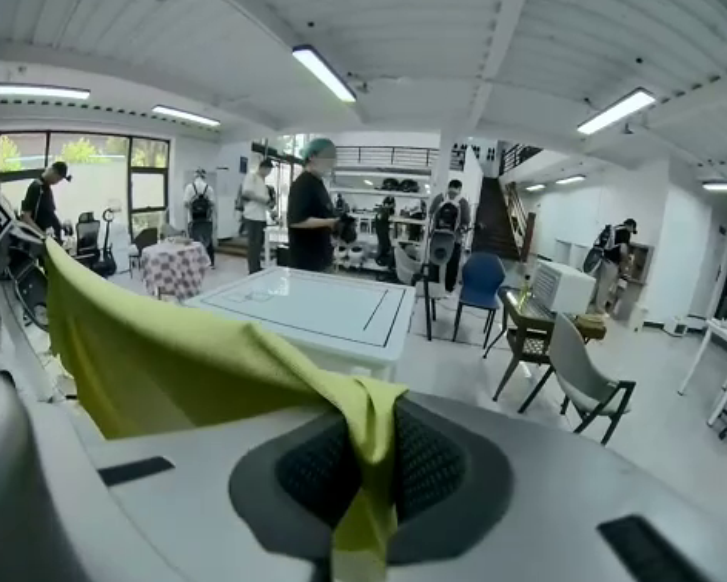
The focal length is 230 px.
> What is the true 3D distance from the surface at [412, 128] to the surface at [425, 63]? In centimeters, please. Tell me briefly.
About 183 centimeters apart.
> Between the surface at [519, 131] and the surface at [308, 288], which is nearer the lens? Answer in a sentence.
That would be the surface at [308, 288].
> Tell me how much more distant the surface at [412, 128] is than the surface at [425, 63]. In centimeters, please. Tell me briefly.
179 centimeters, approximately.
